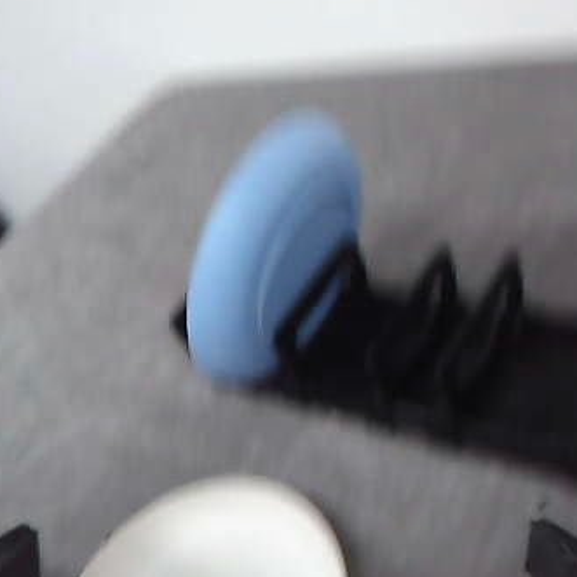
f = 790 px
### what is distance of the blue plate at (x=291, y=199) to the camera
Its depth is about 48.1 cm.

